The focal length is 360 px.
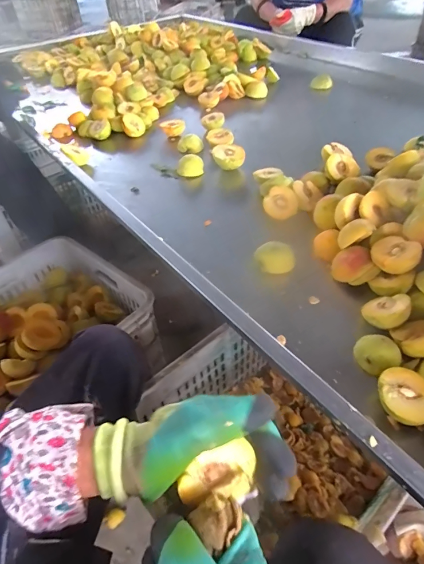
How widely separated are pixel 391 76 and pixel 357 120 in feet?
0.80

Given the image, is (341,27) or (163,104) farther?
(341,27)

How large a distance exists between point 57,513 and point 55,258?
71.0 cm

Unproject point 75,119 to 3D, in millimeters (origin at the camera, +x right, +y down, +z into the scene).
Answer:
(-375, -446, 999)

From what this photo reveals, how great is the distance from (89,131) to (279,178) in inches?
22.47

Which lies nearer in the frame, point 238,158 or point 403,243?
point 403,243

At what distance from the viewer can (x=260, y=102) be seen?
113.4 centimetres

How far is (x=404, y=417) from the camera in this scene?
37.7 centimetres

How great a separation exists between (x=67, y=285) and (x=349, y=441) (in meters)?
0.73

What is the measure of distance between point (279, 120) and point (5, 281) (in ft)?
2.67

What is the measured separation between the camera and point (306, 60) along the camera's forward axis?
1.44 m

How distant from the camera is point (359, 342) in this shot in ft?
1.52

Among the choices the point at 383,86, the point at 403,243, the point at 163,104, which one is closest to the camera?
the point at 403,243

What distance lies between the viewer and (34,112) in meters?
1.17

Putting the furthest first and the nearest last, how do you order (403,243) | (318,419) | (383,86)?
(383,86) > (318,419) > (403,243)

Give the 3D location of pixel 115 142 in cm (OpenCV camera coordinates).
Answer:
(-26.6, -38.6, 100.3)

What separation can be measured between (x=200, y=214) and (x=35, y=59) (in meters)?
1.34

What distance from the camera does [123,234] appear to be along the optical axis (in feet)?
4.65

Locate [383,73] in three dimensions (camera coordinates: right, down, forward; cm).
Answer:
(56.6, -69.1, 120.4)

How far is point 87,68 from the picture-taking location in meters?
1.29

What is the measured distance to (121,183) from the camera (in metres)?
0.81

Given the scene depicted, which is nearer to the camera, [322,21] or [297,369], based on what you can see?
[297,369]

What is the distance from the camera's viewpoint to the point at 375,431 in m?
0.34
